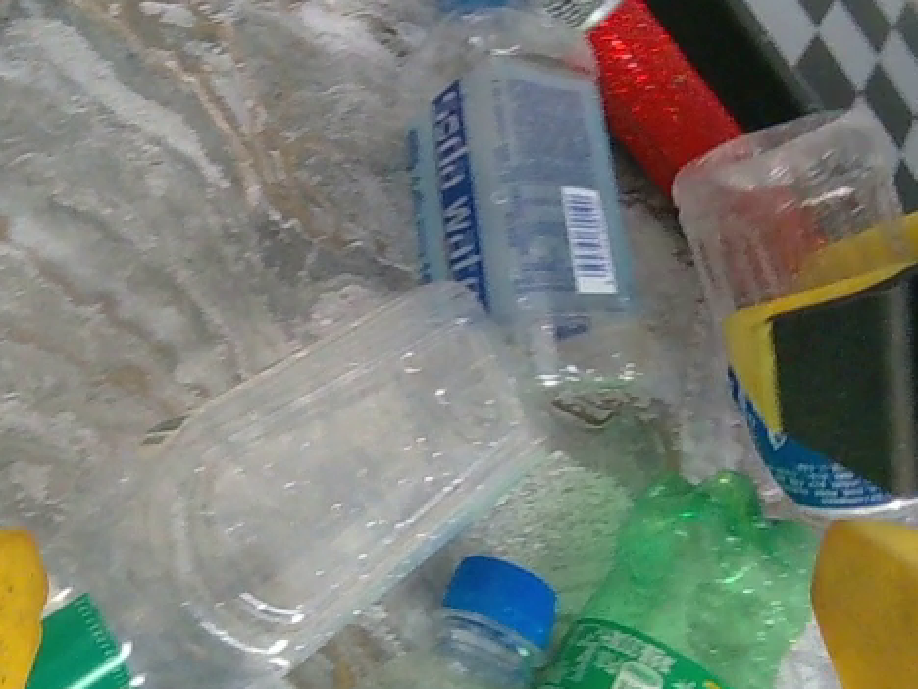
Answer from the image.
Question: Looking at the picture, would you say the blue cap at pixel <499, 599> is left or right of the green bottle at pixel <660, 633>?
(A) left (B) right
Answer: A

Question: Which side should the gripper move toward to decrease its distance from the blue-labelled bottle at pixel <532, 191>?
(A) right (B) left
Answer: A

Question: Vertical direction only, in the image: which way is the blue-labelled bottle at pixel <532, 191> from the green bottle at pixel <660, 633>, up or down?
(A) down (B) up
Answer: B

